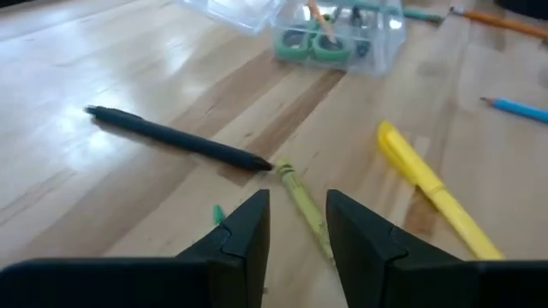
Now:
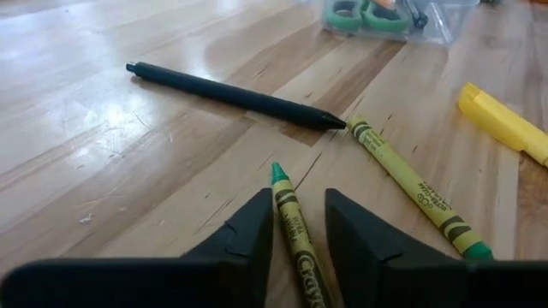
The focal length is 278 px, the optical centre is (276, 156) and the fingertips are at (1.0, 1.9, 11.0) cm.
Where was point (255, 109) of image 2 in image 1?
[198, 151]
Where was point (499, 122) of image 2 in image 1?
[400, 159]
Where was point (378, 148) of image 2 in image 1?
[294, 191]
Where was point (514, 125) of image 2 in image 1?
[410, 161]
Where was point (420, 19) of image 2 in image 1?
[362, 50]
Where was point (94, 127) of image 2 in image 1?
[58, 172]
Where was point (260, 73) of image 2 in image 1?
[210, 109]
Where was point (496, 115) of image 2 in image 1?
[399, 151]
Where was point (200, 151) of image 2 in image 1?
[149, 193]
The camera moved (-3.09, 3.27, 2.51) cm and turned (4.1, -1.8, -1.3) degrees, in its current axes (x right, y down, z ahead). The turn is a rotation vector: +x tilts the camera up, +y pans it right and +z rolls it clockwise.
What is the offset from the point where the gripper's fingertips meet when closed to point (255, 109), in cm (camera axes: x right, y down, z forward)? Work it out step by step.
In image 1: (198, 151)
Lens distortion: small
Corrected for the turn = (198, 151) rotated by (-4.1, 1.8, 1.3) degrees = (207, 169)
Disparity in y = 169 - 109 = 60 px
Pixels from centre = 169 - 156 = 13 px
Depth = (focal length * move down - pixels from centre * move ahead) / disparity = (278 * 3.27 - 13 * 2.51) / 60 = (909.06 - 32.63) / 60 = 876.43 / 60 = 14.6 cm
Right of the camera = (x - centre x) * depth / focal length = (255 - 276) * 14.6 / 278 = -1.1 cm
Down from the camera = (y - centre y) * depth / focal length = (109 - 156) * 14.6 / 278 = -2.5 cm
From the fingertips = (right, down, depth) - fingertips = (-1.1, -2.5, 14.6) - (1.0, 1.9, 11.0) = (-2.1, -4.4, 3.6) cm
Would the fingertips close on that exact spot? no
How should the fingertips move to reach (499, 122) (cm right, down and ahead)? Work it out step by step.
In image 1: (400, 159)
Lens distortion: small
Corrected for the turn = (400, 159) rotated by (-4.1, 1.8, 1.3) degrees = (411, 182)
Disparity in x = 411 - 499 = -88 px
Pixels from centre = 411 - 276 = 135 px
Depth = (focal length * move right - pixels from centre * move ahead) / disparity = (278 * (-3.09) - 135 * 2.51) / (-88) = (-859.02 - 338.85) / (-88) = -1197.87 / (-88) = 13.6 cm
Right of the camera ≈ 11.1 cm
Down from the camera ≈ -1.7 cm
From the fingertips = (right, down, depth) - fingertips = (11.1, -1.7, 13.6) - (1.0, 1.9, 11.0) = (10.1, -3.6, 2.6) cm
Would the fingertips close on that exact spot? no
